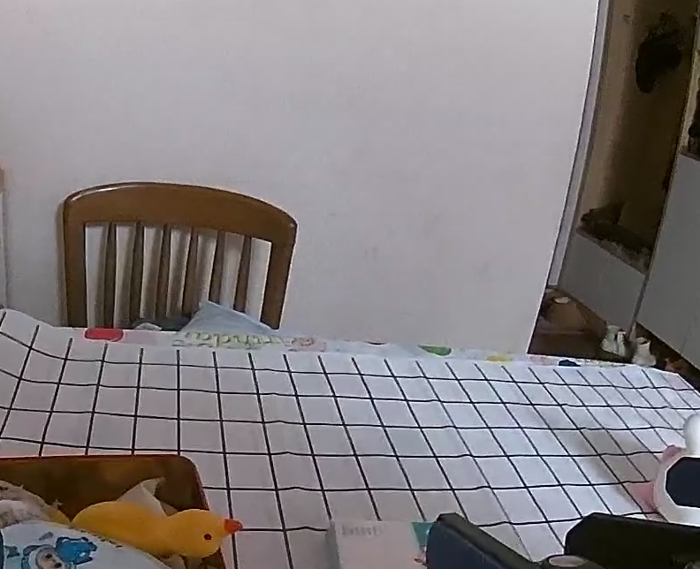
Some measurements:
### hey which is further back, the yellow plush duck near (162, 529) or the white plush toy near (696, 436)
the white plush toy

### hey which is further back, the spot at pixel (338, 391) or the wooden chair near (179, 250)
the wooden chair near (179, 250)

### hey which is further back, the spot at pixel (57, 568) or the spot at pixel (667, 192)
the spot at pixel (667, 192)

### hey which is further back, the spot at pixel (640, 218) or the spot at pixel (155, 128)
the spot at pixel (640, 218)

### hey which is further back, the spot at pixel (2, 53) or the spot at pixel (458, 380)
the spot at pixel (2, 53)

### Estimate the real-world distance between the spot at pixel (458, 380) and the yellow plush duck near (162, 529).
around 45.4 centimeters

